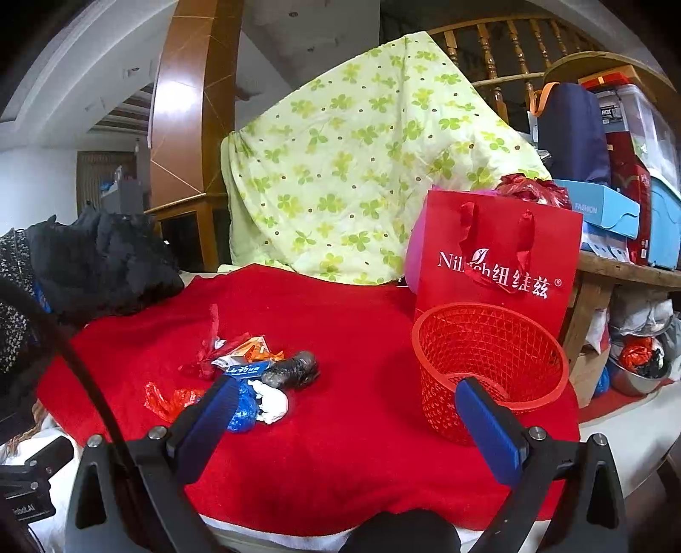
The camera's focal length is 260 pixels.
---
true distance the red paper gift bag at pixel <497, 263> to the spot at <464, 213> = 12.1 centimetres
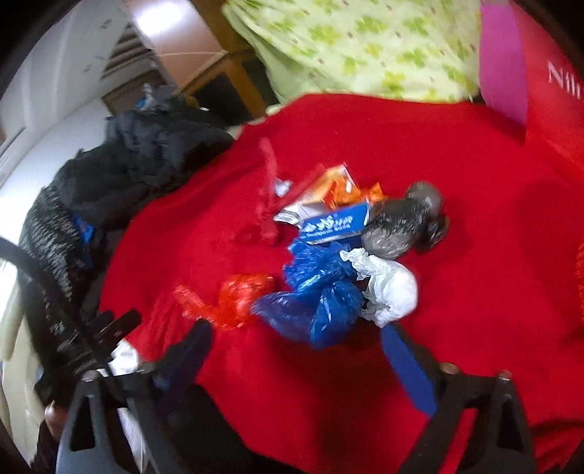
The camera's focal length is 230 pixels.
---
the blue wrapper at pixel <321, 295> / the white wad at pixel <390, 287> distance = 5.8 centimetres
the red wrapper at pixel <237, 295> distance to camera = 23.6 centimetres
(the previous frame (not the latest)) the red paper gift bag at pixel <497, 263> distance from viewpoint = 44.5 centimetres
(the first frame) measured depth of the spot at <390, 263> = 110.1 centimetres
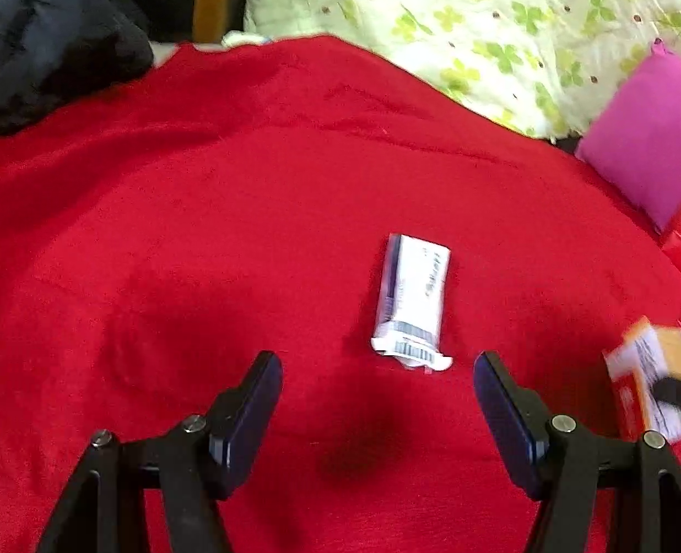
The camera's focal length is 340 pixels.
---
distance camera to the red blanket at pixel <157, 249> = 22.6 centimetres
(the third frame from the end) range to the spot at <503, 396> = 38.1 centimetres
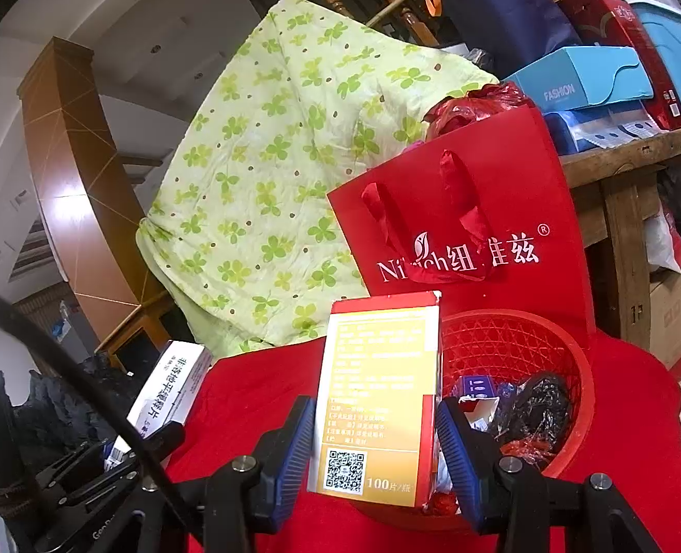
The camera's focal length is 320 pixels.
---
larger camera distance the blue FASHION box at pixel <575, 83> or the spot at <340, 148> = the spot at <340, 148>
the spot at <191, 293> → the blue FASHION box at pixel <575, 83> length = 131.9 centimetres
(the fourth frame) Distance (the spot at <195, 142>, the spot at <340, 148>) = 73.4 centimetres
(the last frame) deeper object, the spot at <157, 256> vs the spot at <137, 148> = the spot at <137, 148>
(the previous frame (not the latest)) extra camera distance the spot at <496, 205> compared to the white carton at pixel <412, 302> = 14.1 centimetres
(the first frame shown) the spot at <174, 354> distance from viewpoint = 56.0 centimetres
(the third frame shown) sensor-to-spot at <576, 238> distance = 31.0 centimetres
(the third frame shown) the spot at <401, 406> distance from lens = 17.0 centimetres
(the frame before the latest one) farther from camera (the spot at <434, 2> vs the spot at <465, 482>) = the spot at <434, 2>
